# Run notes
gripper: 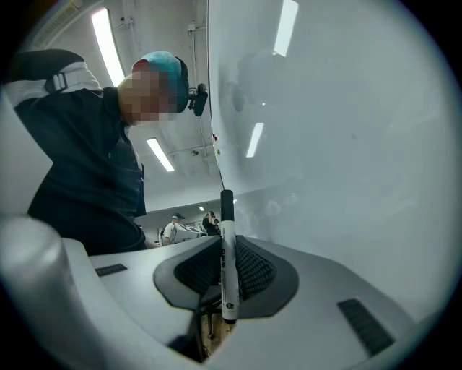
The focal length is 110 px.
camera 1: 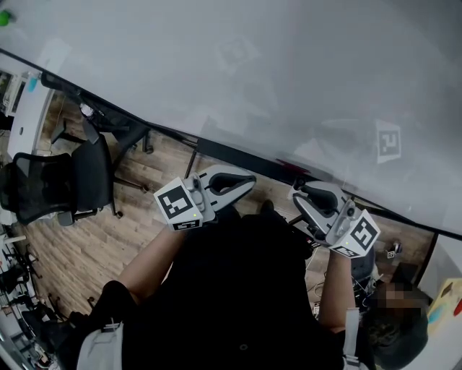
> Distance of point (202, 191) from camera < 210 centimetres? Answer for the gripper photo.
No.
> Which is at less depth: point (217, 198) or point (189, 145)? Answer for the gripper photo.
Point (189, 145).
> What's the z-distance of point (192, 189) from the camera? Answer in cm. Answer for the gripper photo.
368 centimetres.
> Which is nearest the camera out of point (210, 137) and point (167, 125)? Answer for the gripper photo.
Point (167, 125).
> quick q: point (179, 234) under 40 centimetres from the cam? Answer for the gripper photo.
Yes.
